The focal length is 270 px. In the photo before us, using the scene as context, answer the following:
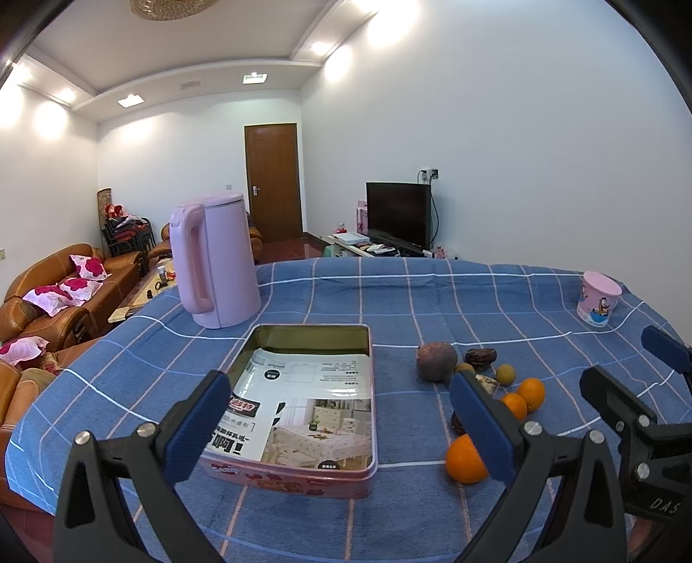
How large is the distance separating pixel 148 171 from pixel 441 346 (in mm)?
4535

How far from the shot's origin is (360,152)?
2467 mm

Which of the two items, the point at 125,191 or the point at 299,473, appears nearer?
the point at 299,473

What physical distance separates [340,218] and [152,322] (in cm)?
296.3

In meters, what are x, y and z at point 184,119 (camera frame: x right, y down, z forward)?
(-2.487, -2.591, 3.032)

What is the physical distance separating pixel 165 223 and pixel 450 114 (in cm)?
399.8

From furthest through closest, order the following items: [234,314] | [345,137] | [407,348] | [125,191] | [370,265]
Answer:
[125,191] > [345,137] > [370,265] > [234,314] > [407,348]

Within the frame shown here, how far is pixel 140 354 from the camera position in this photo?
30.2 centimetres

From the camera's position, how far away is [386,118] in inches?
77.41

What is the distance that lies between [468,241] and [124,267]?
3425mm

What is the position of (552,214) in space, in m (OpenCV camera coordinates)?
(0.988, -0.337, 0.957)

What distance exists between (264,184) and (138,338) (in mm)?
4125

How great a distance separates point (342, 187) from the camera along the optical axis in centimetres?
299.1

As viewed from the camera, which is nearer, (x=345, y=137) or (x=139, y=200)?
(x=345, y=137)

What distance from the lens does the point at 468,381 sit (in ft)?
0.302

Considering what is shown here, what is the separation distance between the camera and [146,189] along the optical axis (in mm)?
3074

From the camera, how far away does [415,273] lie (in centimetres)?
49.1

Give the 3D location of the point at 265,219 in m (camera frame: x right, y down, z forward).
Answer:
(-1.311, -1.024, 4.150)

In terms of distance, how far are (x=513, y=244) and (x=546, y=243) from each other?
0.214m

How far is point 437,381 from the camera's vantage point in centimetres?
28.0

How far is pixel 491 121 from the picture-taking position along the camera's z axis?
112.9 cm

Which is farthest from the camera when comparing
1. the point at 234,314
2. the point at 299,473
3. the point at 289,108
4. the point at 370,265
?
the point at 289,108

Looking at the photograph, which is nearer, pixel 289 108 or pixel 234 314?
pixel 234 314
